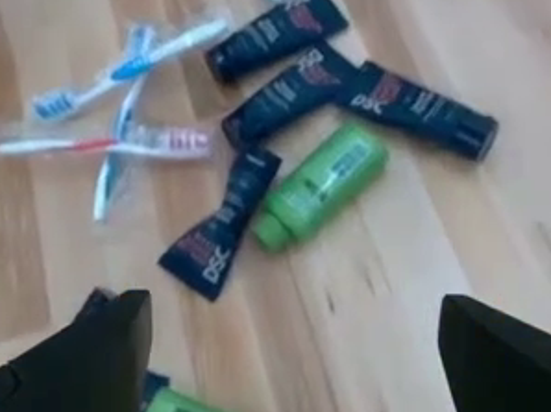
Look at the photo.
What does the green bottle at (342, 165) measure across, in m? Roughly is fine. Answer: It's about 0.04 metres across.
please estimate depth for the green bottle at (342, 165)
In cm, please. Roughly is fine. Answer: The camera is 37 centimetres from the green bottle at (342, 165).
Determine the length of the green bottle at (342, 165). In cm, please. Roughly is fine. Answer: That's around 10 centimetres.
